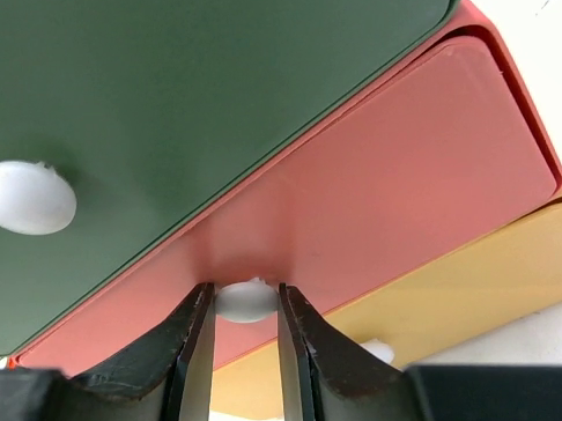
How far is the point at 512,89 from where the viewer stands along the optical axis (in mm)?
109

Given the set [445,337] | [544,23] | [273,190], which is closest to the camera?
[273,190]

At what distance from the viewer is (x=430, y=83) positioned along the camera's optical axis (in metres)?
0.10

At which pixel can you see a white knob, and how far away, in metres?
[24, 197], 0.093 metres

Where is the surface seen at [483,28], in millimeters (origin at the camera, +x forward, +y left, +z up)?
(95, -40, 36)

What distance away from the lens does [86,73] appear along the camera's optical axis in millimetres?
85

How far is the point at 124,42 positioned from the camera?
0.08 m

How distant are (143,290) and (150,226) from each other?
0.096 feet

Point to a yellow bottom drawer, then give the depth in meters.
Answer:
(504,267), 0.161 meters

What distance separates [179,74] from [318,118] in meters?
0.03

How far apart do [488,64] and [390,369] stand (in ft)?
0.22

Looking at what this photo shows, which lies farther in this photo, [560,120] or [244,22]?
[560,120]

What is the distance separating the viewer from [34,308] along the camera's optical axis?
5.18 inches

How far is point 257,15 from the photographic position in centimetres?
8.3

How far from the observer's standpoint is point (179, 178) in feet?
0.34

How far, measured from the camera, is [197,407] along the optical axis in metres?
0.10

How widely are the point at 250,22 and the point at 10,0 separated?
41 mm

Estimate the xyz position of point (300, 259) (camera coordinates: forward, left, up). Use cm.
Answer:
(13.7, -0.5, -1.5)

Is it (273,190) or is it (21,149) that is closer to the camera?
(21,149)
